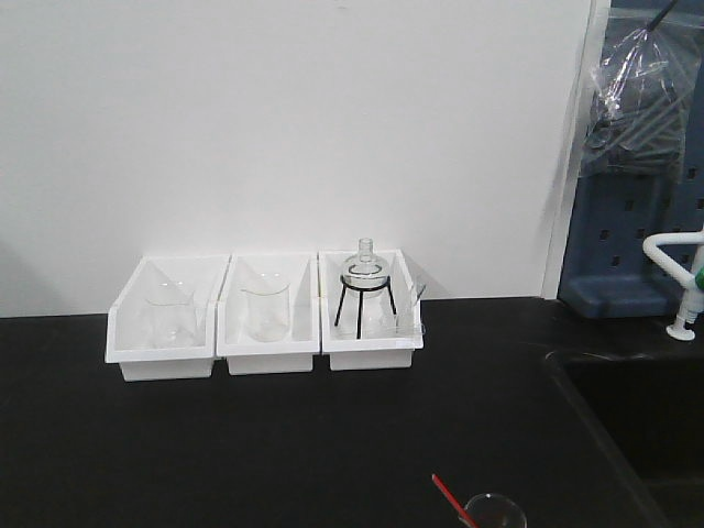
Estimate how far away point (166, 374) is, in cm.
83.7
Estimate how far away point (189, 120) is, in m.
0.89
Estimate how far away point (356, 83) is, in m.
0.89
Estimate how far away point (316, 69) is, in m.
0.88
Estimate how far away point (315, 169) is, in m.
0.94
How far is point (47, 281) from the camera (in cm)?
98.5
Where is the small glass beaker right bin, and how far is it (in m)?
(408, 323), 0.840 m
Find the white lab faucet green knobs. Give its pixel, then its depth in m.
(675, 272), 0.771 m
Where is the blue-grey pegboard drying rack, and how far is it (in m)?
(607, 273), 1.049 m
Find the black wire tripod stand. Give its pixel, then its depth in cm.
(361, 290), 86.7 cm
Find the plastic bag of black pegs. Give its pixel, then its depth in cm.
(646, 68), 86.1 cm
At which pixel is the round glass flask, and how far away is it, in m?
(364, 275), 0.875 m
